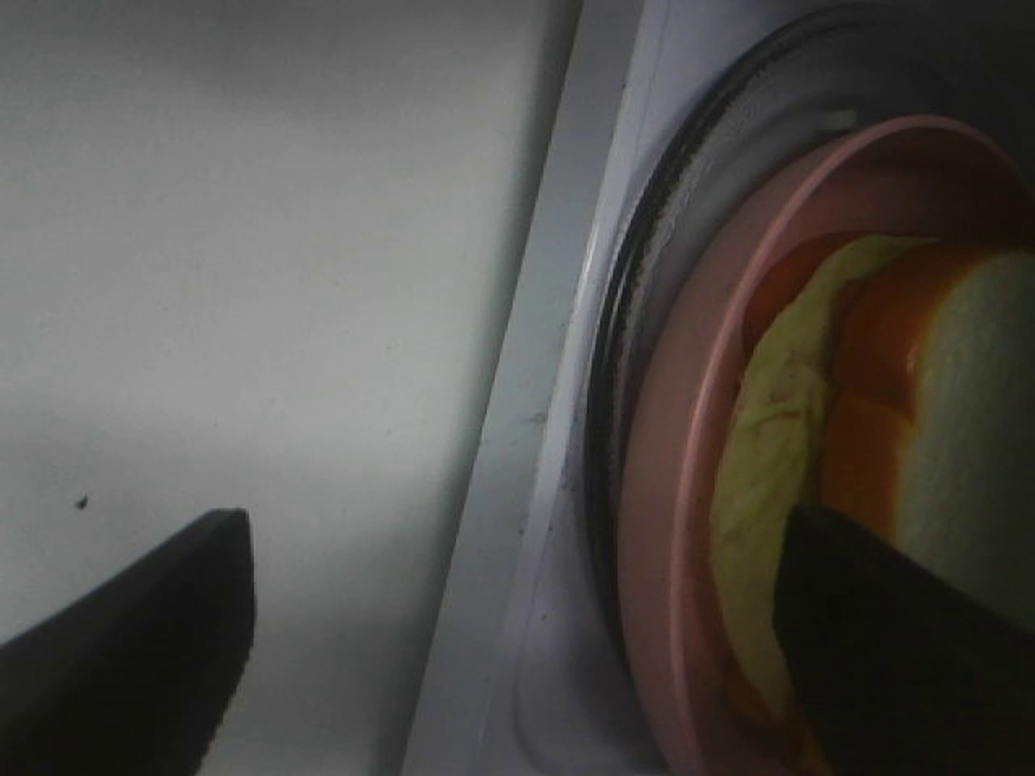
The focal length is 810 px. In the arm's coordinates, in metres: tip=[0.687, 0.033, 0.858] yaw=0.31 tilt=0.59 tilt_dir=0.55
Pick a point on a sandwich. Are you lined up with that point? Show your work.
Sandwich: at (930, 390)
Where the gripper would land: (273, 392)
Offset right in the picture ≈ 0.126 m
Offset up in the picture ≈ 0.007 m
Picture right, in the arm's axes = (cos(yaw), sin(yaw)) = (cos(0.31), sin(0.31)) = (0.952, 0.305)
Picture up, in the arm's axes = (-sin(yaw), cos(yaw)) = (-0.305, 0.952)
Move = offset right × picture right + offset up × picture up = 0.126 × (0.952, 0.305) + 0.007 × (-0.305, 0.952) = (0.118, 0.045) m
Target = tip + move = (0.687, 0.033) + (0.118, 0.045) = (0.805, 0.078) m
Distance to move = √(0.118² + 0.045²) = 0.126 m
Lined up (within 0.02 m)? 0.126 ≥ 0.02, so no
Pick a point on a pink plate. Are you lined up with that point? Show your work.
Pink plate: at (680, 487)
Where the gripper would land: (273, 392)
Offset right in the picture ≈ 0.058 m
Offset up in the picture ≈ -0.009 m
Picture right, in the arm's axes = (cos(yaw), sin(yaw)) = (cos(0.31), sin(0.31)) = (0.952, 0.305)
Picture up, in the arm's axes = (-sin(yaw), cos(yaw)) = (-0.305, 0.952)
Move = offset right × picture right + offset up × picture up = 0.058 × (0.952, 0.305) + (-0.009) × (-0.305, 0.952) = (0.058, 0.009) m
Target = tip + move = (0.687, 0.033) + (0.058, 0.009) = (0.745, 0.042) m
Distance to move = √(0.058² + 0.009²) = 0.059 m
Lined up (within 0.02 m)? 0.059 ≥ 0.02, so no
